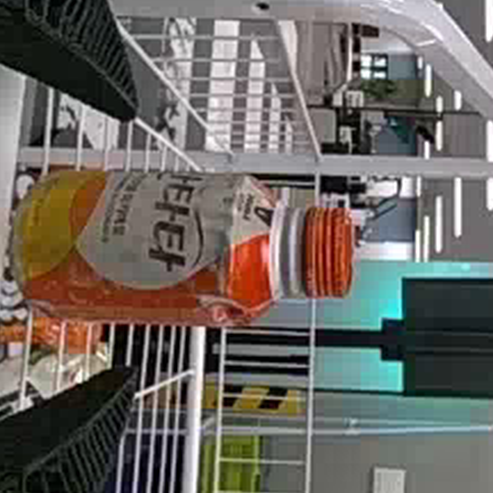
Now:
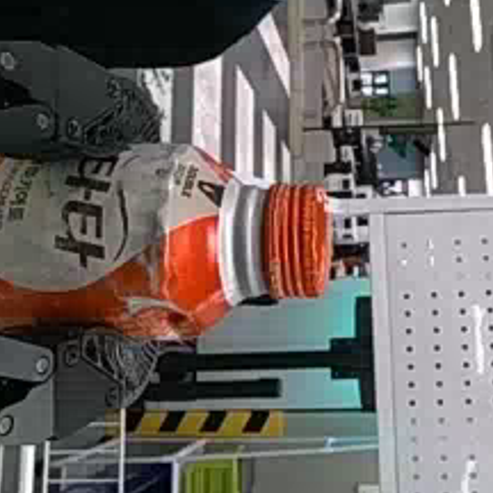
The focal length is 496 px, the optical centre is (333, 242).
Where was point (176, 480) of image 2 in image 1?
[196, 452]
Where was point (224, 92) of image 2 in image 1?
[238, 60]
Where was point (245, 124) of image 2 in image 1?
[254, 95]
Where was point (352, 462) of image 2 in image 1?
[378, 444]
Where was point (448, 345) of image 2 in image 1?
out of view
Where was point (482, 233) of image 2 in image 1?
out of view
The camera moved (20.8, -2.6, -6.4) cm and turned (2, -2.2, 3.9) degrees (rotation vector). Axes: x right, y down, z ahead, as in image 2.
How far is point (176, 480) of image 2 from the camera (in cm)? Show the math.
Match in image 1: (196, 452)
Lens distortion: small
With the camera's turn undone = (196, 452) rotated by (-2, 2.2, -3.9) degrees = (230, 479)
Disparity in x = 230 − 176 = 54 px
Pixels from centre = 230 − 333 = -103 px
Depth = (focal length × move right − pixels from centre × move ahead) / disparity = (496 × 20.8 − (-103) × (-6.4)) / 54 = (10316.8 − 659.2) / 54 = 9657.6 / 54 = 178.8 cm
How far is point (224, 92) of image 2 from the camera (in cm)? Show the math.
Match in image 1: (238, 60)
Lens distortion: small
With the camera's turn undone = (238, 60) rotated by (-2, 2.2, -3.9) degrees = (247, 87)
Disparity in x = 247 − 224 = 23 px
Pixels from centre = 247 − 333 = -86 px
Depth = (focal length × move right − pixels from centre × move ahead) / disparity = (496 × 20.8 − (-86) × (-6.4)) / 23 = (10316.8 − 550.4) / 23 = 9766.4 / 23 = 424.6 cm
